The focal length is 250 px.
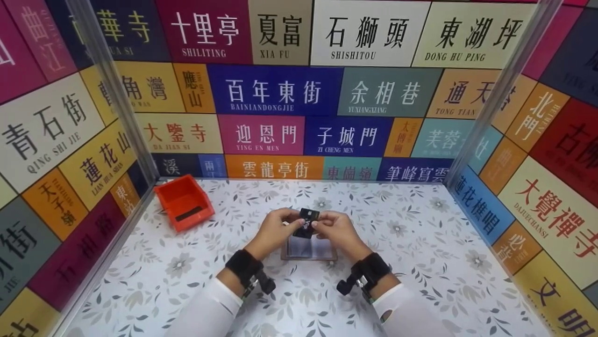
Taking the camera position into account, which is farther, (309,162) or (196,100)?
(309,162)

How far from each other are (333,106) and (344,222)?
1.324 ft

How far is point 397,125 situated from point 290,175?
44.5 centimetres

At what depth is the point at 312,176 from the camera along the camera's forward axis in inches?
39.88

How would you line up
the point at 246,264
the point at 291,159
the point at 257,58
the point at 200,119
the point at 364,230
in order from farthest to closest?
1. the point at 291,159
2. the point at 200,119
3. the point at 364,230
4. the point at 257,58
5. the point at 246,264

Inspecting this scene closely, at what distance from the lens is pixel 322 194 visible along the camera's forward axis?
3.017ft

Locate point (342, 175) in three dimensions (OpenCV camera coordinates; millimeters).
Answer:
(202, 11, 1014)

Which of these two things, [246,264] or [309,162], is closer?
[246,264]

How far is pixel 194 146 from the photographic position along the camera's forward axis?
940 mm

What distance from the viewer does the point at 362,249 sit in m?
0.587

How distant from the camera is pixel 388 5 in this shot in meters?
0.642

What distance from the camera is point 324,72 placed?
2.486 feet

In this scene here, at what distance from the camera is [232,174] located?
3.329 ft

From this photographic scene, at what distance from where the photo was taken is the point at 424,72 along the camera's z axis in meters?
0.763

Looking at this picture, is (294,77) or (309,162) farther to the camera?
(309,162)

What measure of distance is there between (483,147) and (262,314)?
90.1cm

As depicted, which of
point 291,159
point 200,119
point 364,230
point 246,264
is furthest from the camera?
point 291,159

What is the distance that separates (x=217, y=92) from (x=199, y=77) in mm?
67

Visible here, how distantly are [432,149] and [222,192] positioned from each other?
81.5 cm

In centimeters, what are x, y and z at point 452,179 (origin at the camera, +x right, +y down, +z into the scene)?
(64.7, 2.7, 100.1)

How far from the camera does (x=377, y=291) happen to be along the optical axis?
1.753 feet

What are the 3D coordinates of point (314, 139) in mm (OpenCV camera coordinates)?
(80, -123, 915)

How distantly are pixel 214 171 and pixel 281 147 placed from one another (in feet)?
0.984
